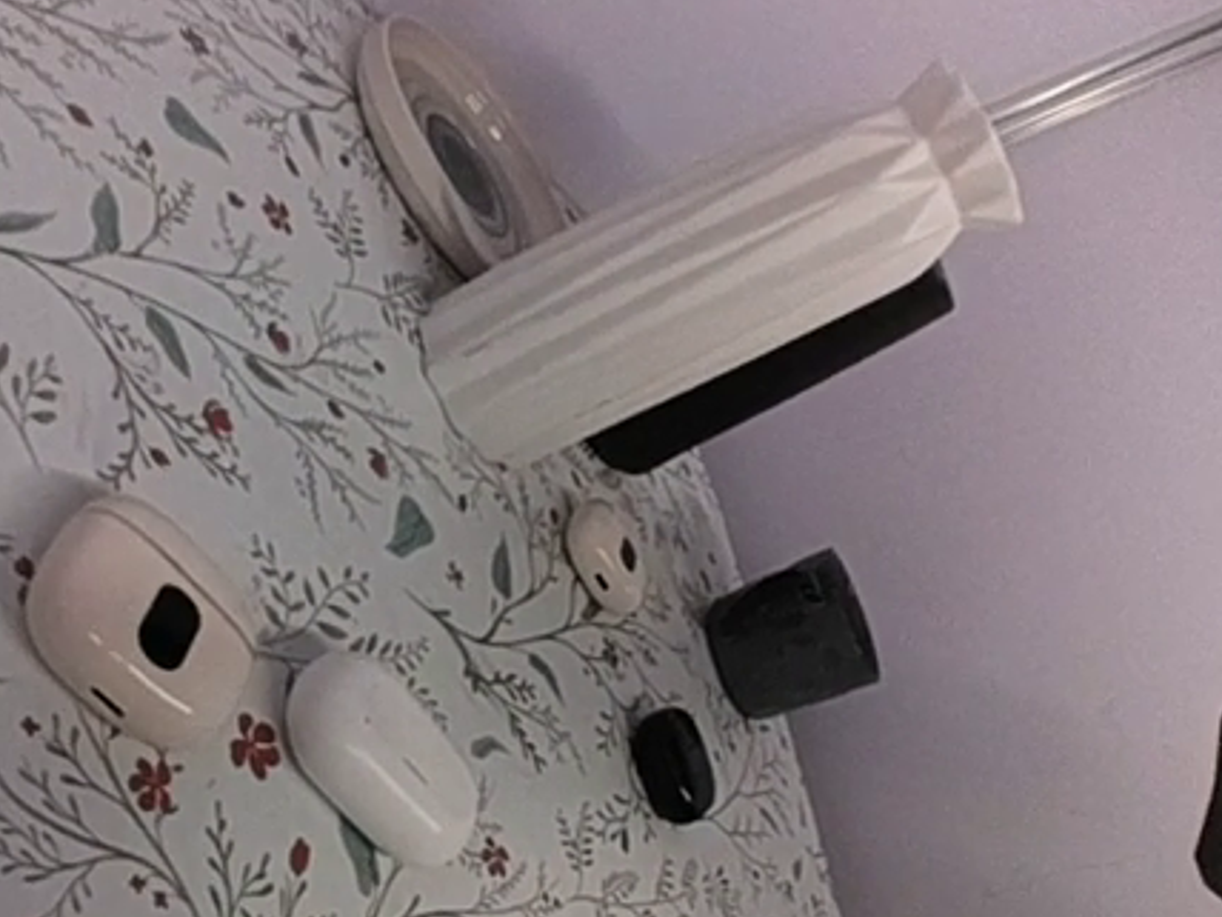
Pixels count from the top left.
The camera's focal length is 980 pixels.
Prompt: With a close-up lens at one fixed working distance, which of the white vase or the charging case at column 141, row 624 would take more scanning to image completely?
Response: The white vase.

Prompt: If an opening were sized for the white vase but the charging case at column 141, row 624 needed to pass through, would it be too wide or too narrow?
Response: Too wide.

